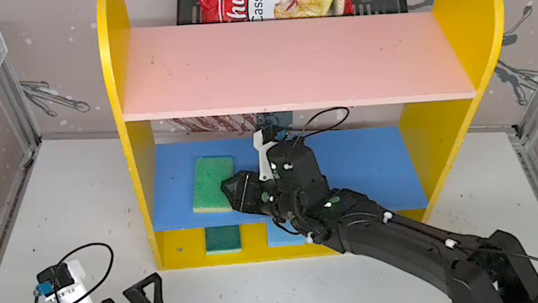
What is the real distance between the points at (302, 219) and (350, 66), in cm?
23.8
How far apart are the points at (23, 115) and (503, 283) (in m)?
1.06
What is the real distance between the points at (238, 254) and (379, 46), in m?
0.47
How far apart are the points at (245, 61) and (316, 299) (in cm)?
46.4
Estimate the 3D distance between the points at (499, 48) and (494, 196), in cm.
52.7
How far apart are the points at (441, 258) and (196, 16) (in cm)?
62.8
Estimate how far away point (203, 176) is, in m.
0.95
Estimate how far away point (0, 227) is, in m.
1.14
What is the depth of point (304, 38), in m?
0.80
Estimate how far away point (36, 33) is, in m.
1.07
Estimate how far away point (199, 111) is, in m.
0.70
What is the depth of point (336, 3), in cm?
89.1
